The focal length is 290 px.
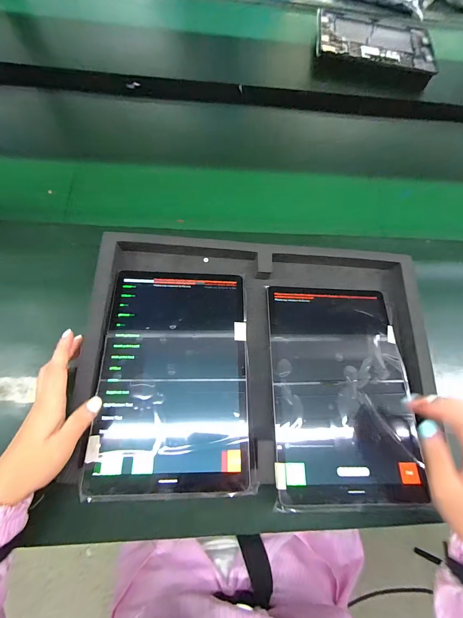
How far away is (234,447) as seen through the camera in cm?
30.9

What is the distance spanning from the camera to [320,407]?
338mm

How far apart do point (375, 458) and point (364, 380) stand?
8.5 cm

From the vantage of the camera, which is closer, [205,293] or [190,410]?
[190,410]

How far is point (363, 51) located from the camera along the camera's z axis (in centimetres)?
59.7

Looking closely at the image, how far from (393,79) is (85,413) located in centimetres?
84.0

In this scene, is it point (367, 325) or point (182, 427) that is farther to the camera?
point (367, 325)

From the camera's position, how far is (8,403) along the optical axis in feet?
1.10

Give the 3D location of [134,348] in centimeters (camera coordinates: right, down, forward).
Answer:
(-11.5, 4.7, 34.1)

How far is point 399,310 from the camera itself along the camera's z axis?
0.40 m

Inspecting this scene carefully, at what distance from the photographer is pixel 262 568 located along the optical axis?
0.36m

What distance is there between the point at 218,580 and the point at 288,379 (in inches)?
10.67

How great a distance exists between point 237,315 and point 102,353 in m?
0.17

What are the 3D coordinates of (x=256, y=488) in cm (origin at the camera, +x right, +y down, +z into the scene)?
(2.6, 18.7, 30.2)

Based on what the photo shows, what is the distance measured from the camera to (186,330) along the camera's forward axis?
0.36m

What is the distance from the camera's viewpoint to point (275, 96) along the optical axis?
660 mm

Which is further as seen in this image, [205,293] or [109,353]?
[205,293]

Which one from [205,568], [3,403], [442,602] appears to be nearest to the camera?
[442,602]

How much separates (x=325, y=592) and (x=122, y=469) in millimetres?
345

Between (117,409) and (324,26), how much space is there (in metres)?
0.84

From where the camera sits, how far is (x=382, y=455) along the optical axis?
0.32 m

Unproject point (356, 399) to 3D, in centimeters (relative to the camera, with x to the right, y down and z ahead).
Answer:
(14.9, 10.8, 34.5)

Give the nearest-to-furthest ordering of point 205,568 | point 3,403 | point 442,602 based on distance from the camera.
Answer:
point 442,602 < point 3,403 < point 205,568
